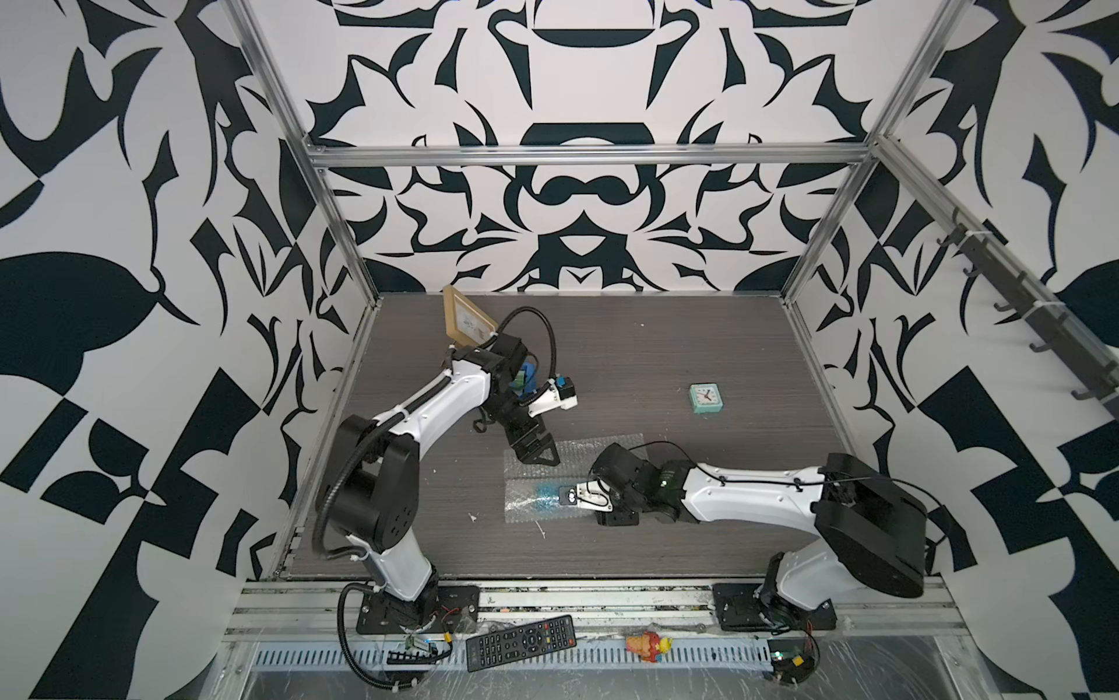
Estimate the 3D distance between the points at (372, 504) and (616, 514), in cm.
43.7
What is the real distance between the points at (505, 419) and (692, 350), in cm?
57.9
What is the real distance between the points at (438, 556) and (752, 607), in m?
0.557
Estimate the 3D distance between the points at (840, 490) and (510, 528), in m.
0.572
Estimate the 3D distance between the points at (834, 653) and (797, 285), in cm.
85.8
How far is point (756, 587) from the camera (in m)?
0.771
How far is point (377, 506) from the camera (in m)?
0.462
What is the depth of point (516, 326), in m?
1.146
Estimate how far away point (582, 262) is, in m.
1.179
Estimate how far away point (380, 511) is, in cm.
46.1
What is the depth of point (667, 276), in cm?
122.8
